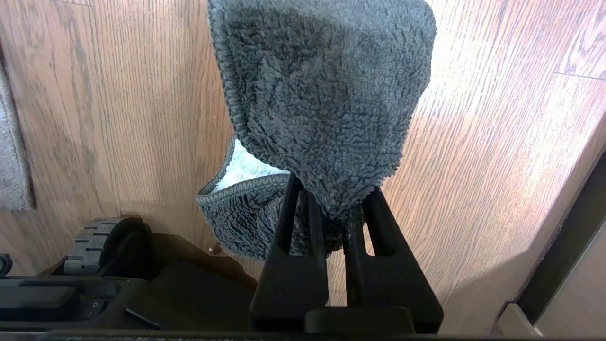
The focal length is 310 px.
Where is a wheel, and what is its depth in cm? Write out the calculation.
Pixel: (100, 238)
Opposite edges: (85, 226), (112, 258)
Size in pixels = √((112 - 85)² + (258 - 226)²) = 42 px
Real size ≈ 6.4 cm
Distance from the camera = focal length × real size / size in pixels = 310 × 6.4 / 42 = 47.2 cm
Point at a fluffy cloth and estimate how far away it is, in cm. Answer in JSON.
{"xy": [15, 185], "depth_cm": 50.3}
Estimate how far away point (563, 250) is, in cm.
49.5
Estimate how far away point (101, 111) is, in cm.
46.2
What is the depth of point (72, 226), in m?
0.551
